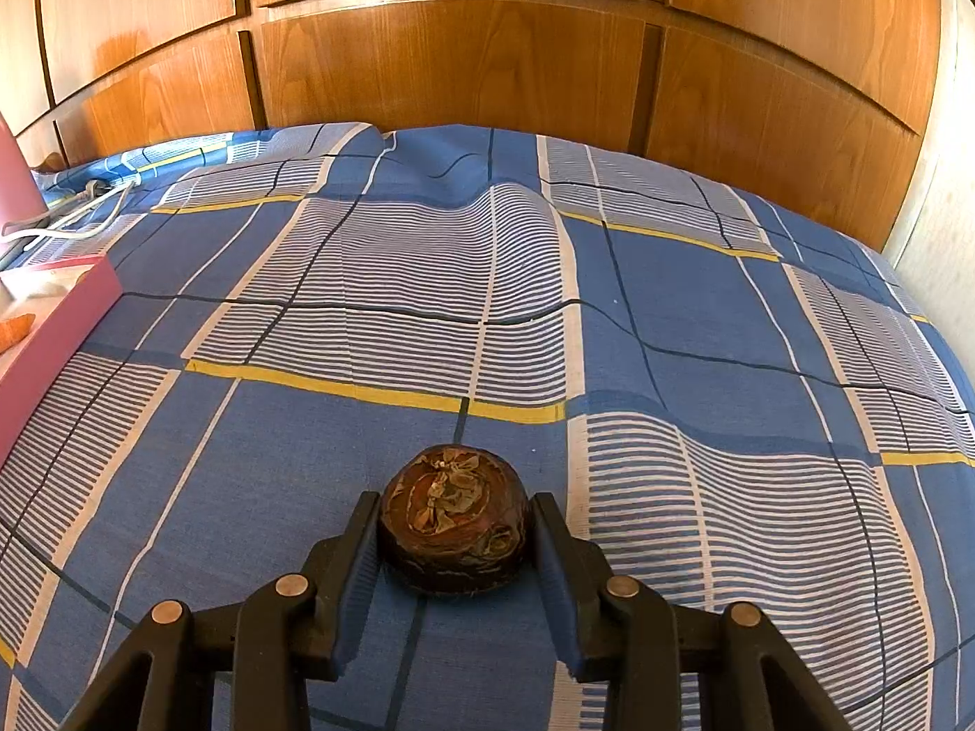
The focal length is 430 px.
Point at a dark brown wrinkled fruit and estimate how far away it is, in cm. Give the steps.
Pixel: (455, 515)
Edges: (379, 519), (528, 519)
Apparent span = 528 - 379 = 149 px
Physical span ≈ 3.8 cm
Distance from the camera = focal length · physical span / apparent span = 430 · 3.8 / 149 = 11.0 cm
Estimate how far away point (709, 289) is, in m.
0.201
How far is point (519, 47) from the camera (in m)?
0.284
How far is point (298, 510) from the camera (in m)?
0.123
